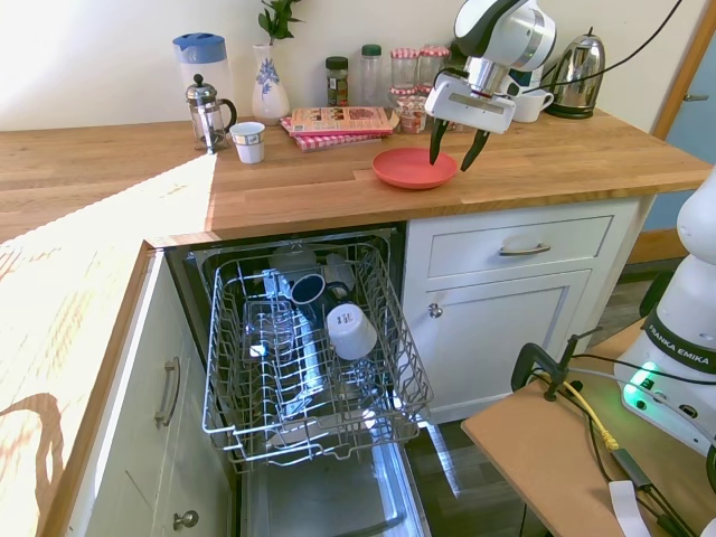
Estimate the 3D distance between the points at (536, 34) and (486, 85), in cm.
13.7
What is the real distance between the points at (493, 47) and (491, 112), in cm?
19.4
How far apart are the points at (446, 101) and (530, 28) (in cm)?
19.5
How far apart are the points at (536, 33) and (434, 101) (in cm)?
21.0
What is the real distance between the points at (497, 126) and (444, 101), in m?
0.145
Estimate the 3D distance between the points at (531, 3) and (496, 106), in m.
0.198
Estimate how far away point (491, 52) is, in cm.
75.7
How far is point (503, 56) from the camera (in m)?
0.766
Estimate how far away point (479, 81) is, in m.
0.867
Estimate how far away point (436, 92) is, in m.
0.875
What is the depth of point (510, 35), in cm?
73.6
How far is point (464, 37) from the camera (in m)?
0.745
